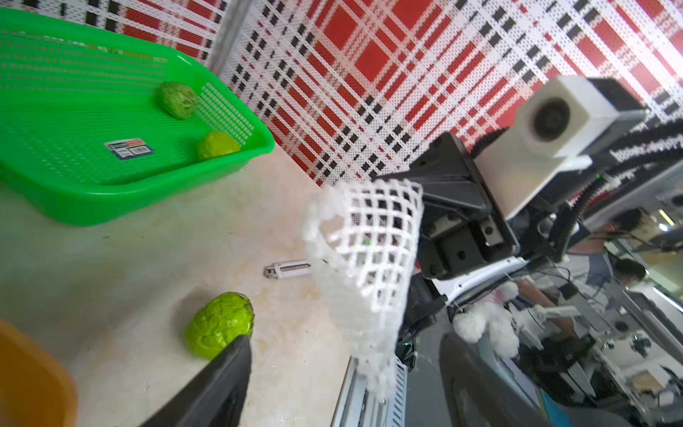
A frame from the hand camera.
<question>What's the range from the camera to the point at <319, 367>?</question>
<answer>367 millimetres</answer>
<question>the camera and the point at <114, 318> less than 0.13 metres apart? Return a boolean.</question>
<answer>false</answer>
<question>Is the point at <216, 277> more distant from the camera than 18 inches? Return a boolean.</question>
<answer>false</answer>
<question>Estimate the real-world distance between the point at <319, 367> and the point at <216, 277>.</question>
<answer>200 millimetres</answer>
